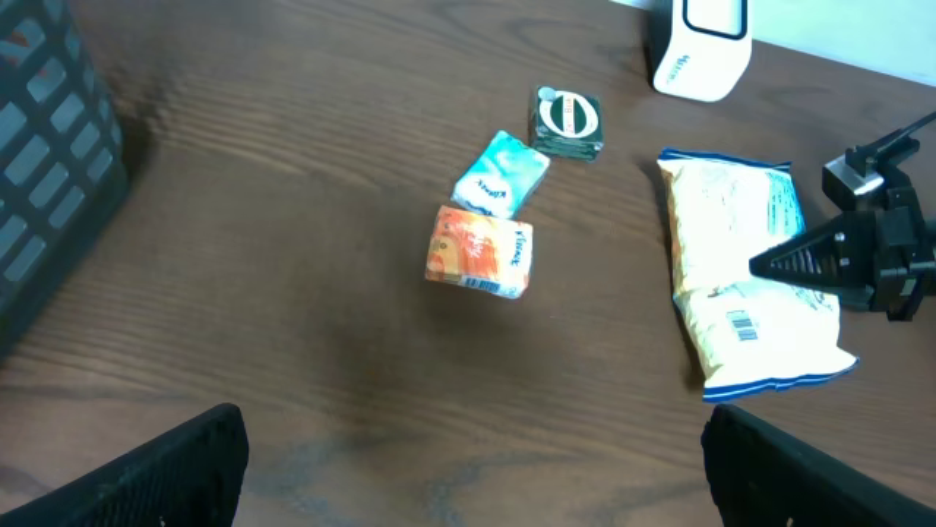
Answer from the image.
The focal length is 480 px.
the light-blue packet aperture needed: 2.0 inches
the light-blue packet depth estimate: 14.9 inches
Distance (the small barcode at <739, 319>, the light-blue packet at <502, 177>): 8.2 inches
